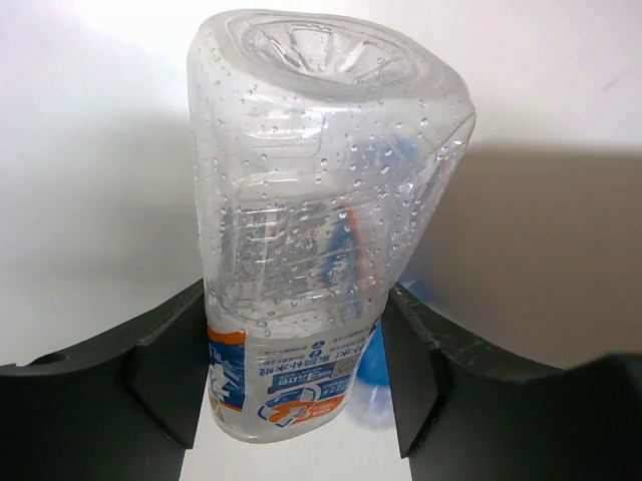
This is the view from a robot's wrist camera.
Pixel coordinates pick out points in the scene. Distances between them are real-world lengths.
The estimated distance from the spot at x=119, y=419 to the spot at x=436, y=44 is 30.6 centimetres.
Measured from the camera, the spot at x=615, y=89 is 36.6 centimetres away.
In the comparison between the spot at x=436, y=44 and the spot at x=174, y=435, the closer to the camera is the spot at x=174, y=435.
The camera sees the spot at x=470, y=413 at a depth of 6.2 centimetres.
